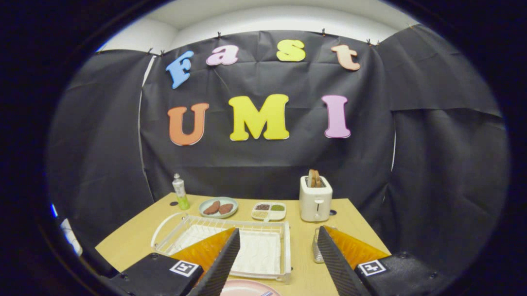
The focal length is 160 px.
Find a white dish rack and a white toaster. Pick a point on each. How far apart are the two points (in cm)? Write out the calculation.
White dish rack: pixel (260, 250), depth ≈ 44.0 cm
White toaster: pixel (315, 198), depth ≈ 60.2 cm
Offset in the image plane ≈ 26.5 cm
Depth offset = 60.2 - 44.0 = 16.2 cm
Total distance = √(offset in the image plane² + depth offset²) = √(26.5² + 16.2²) = 31.1 cm
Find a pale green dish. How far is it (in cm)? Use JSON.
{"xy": [218, 216], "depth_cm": 63.5}
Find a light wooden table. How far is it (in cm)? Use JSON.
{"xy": [305, 282], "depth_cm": 30.2}
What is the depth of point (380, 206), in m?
0.970
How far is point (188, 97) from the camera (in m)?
0.797
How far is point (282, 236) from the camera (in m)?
0.516
